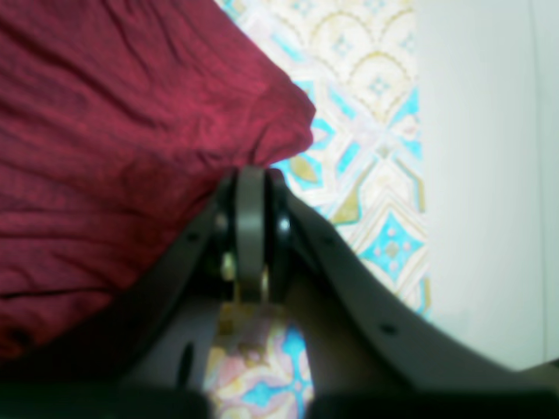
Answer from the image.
camera depth of the spot at (200, 169): 134 mm
camera range to the spot at (300, 91): 142 mm
depth to the spot at (397, 108): 178 mm
the spot at (300, 91) ↔ the spot at (478, 251) distance: 144 mm
distant one of the spot at (424, 112), the spot at (106, 37): The spot at (424, 112)
measured depth of the spot at (478, 251): 198 mm
